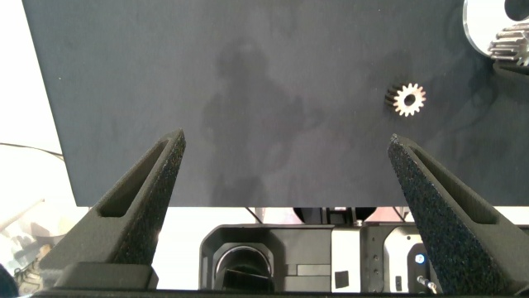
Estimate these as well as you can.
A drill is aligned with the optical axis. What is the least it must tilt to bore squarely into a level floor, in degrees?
20
